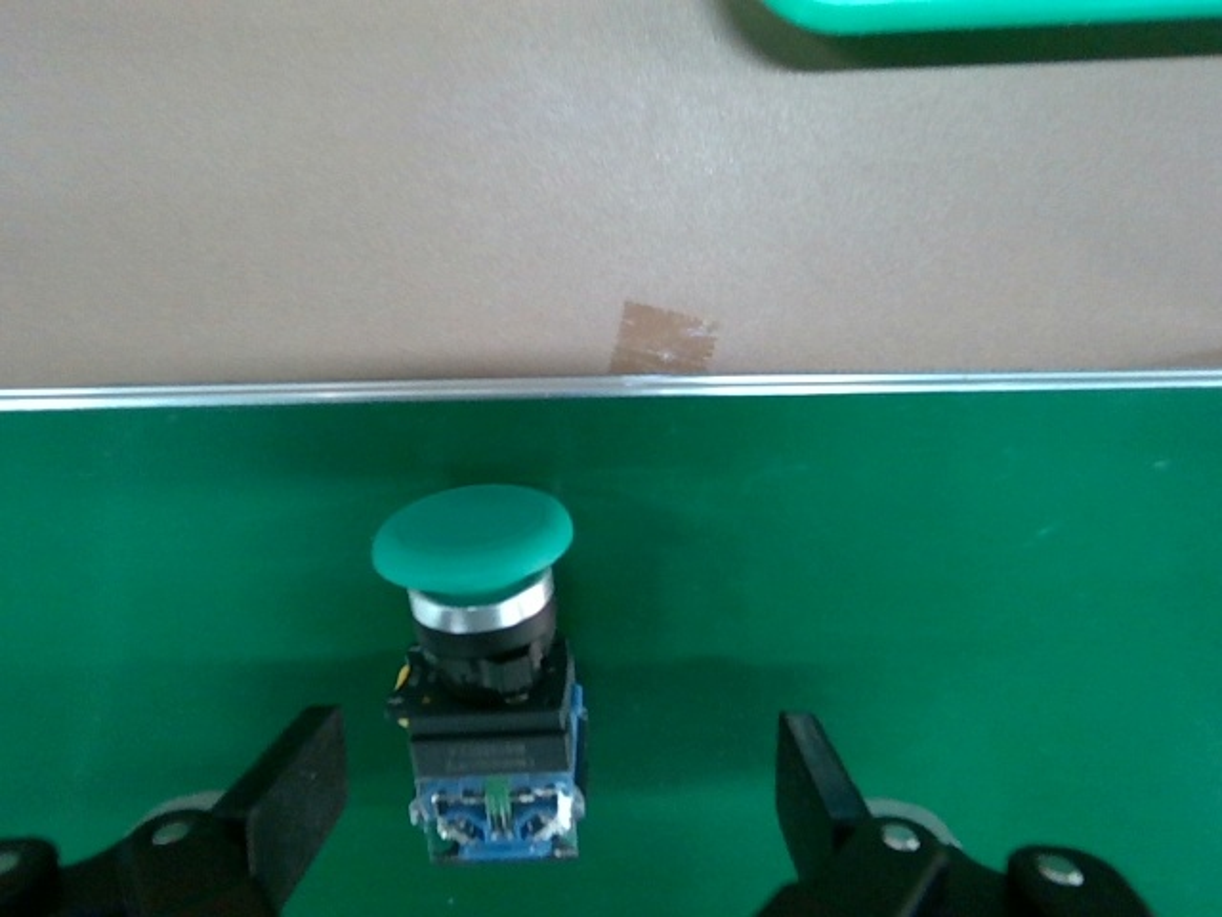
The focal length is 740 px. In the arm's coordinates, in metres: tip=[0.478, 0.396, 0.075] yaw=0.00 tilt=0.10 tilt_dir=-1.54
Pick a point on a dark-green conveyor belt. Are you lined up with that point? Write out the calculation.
Dark-green conveyor belt: pixel (919, 574)
Where the gripper would land: (567, 730)
Offset right in the image ≈ 0.081 m
Offset up in the image ≈ 0.031 m
Image right, in the arm's axes = (cos(yaw), sin(yaw)) = (cos(0.00), sin(0.00)) = (1.000, 0.000)
Image up, in the arm's axes = (-sin(yaw), cos(yaw)) = (0.000, 1.000)
Move = offset right × image right + offset up × image up = 0.081 × (1.000, 0.000) + 0.031 × (0.000, 1.000) = (0.081, 0.031) m
Goal = tip + move = (0.478, 0.396) + (0.081, 0.031) = (0.559, 0.427) m
Distance to move = √(0.081² + 0.031²) = 0.087 m
Lined up (within 0.02 m)? 0.087 ≥ 0.02, so no
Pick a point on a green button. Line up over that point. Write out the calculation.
Green button: pixel (472, 537)
Where the gripper would land: (567, 730)
Offset right in the image ≈ -0.017 m
Offset up in the image ≈ 0.048 m
Image right, in the arm's axes = (cos(yaw), sin(yaw)) = (cos(0.00), sin(0.00)) = (1.000, 0.000)
Image up, in the arm's axes = (-sin(yaw), cos(yaw)) = (0.000, 1.000)
Move = offset right × image right + offset up × image up = -0.017 × (1.000, 0.000) + 0.048 × (0.000, 1.000) = (-0.017, 0.048) m
Goal = tip + move = (0.478, 0.396) + (-0.017, 0.048) = (0.461, 0.444) m
Distance to move = √((-0.017)² + 0.048²) = 0.051 m
Already lined up (within 0.02 m)? 0.051 ≥ 0.02, so no
